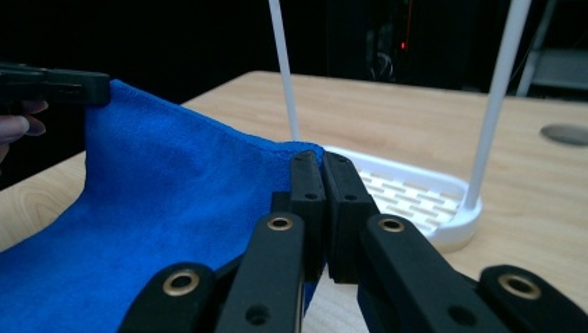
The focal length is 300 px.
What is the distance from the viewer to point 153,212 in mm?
229

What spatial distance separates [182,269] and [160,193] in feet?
0.612

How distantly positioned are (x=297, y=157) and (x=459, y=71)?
5.094 feet

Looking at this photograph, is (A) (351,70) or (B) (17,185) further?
(A) (351,70)

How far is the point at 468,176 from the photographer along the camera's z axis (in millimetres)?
284

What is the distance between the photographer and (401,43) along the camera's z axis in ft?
6.157

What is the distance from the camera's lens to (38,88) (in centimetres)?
22.0

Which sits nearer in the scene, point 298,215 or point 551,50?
point 298,215

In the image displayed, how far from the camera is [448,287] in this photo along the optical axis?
0.170 feet

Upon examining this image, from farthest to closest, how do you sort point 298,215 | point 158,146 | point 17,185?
point 17,185 → point 158,146 → point 298,215

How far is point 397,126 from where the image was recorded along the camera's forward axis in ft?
1.253

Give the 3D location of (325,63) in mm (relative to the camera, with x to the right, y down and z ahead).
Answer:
(160, -522, 1524)

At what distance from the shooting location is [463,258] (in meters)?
0.212

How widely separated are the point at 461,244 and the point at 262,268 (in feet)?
0.678

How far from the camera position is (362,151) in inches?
13.55

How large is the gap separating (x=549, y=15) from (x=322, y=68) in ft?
3.055

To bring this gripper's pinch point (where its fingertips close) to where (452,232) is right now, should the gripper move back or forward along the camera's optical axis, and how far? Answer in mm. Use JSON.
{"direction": "forward", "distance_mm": 94}

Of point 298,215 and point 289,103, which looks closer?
point 298,215

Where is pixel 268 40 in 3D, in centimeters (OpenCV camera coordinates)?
(-12.3, -61.5, 147.7)

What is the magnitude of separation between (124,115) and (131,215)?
7.9 cm

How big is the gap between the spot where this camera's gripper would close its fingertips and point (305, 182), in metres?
0.025

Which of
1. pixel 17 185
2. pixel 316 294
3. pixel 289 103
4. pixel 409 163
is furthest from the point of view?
pixel 17 185

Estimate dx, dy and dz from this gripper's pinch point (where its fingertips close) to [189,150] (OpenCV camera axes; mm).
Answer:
(-83, -18, 103)

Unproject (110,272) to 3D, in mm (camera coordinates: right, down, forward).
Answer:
(-132, 76, 215)

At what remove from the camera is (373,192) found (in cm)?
26.5

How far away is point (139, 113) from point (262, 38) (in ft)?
4.536

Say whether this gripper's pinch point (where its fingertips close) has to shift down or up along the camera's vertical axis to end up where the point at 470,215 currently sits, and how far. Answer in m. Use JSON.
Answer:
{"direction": "down", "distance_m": 0.028}
